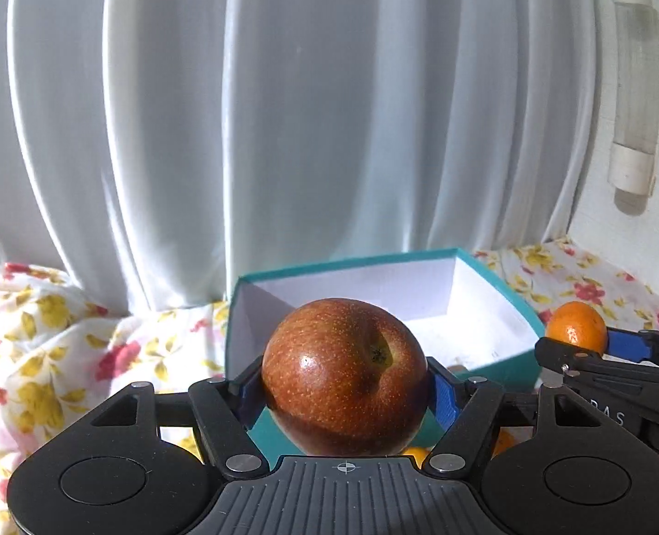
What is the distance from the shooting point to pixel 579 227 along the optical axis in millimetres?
650

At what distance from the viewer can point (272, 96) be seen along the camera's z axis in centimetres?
41.3

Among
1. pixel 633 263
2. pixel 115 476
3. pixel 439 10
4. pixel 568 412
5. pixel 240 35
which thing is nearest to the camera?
pixel 115 476

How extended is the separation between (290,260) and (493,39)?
503 mm

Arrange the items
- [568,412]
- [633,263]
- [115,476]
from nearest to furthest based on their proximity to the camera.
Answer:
[115,476] → [568,412] → [633,263]

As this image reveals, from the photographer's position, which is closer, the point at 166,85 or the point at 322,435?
the point at 322,435

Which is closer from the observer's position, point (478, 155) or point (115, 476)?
point (115, 476)

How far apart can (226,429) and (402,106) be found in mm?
503

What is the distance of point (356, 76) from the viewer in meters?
0.440

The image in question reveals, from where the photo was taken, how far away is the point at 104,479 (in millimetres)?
47

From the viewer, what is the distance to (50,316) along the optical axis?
38.7 cm

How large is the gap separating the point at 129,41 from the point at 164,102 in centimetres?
10.3

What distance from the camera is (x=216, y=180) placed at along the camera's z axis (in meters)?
0.458

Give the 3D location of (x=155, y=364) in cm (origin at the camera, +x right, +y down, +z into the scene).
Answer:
(-24.5, 13.3, 42.4)

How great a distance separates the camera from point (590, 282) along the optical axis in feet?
1.746

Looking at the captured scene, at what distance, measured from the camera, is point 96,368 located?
1.325 ft

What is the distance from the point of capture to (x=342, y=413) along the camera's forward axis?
0.096 m

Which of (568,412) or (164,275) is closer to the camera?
(568,412)

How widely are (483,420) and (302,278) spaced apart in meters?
0.357

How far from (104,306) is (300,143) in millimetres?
436

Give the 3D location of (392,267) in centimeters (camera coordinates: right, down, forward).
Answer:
(8.1, -0.1, 43.5)

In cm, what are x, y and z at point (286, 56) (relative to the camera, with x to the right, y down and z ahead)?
(-6.0, -27.9, 39.2)

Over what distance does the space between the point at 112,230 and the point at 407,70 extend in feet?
1.678
